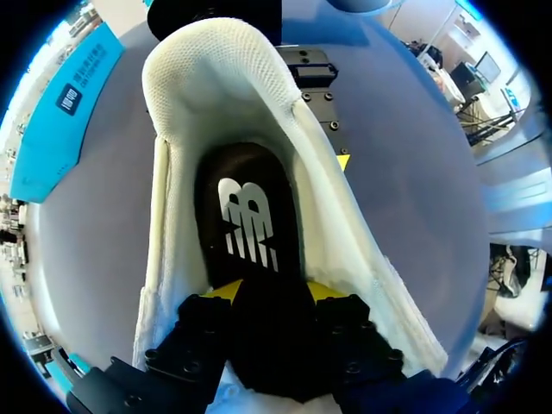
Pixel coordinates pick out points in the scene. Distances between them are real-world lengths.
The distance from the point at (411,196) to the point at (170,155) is 19.4 centimeters.
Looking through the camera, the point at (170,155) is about 6.1 centimeters away.
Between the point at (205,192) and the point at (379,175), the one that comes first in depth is the point at (205,192).
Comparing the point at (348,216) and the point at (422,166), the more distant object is the point at (422,166).
